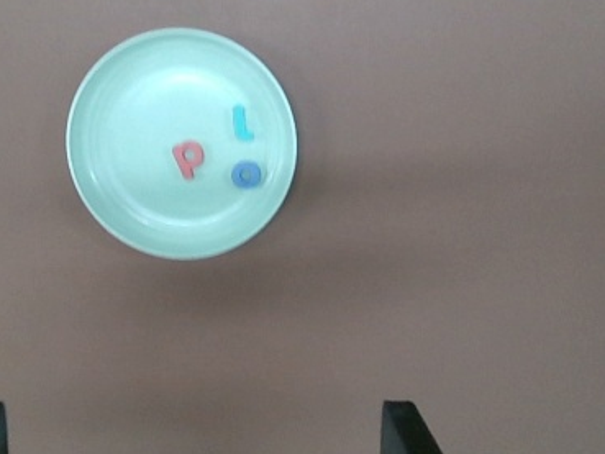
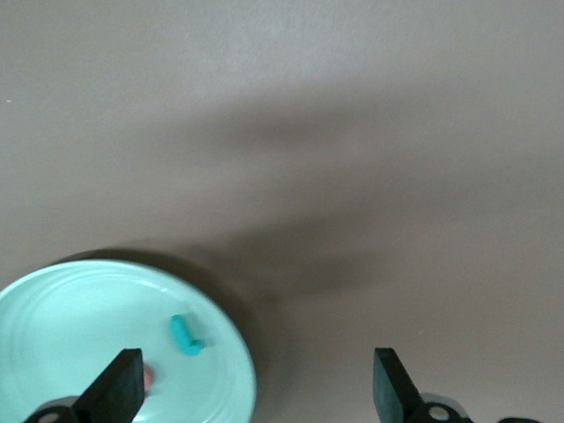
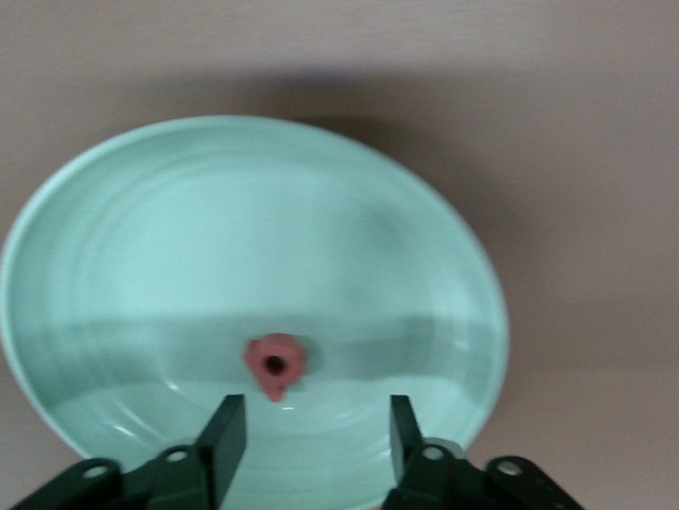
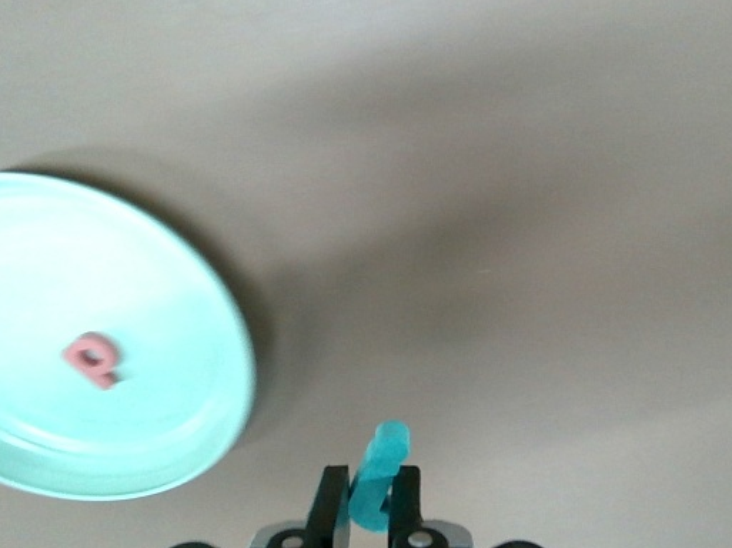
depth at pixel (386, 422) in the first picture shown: 15.2 centimetres
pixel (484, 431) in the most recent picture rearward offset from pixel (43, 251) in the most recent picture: 4.8 centimetres
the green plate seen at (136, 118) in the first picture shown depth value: 54.1 centimetres
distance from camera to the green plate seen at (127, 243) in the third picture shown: 16.2 centimetres
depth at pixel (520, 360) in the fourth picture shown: 31.6 centimetres
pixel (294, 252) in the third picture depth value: 16.5 centimetres
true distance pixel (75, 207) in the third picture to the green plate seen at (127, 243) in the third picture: 2.4 centimetres
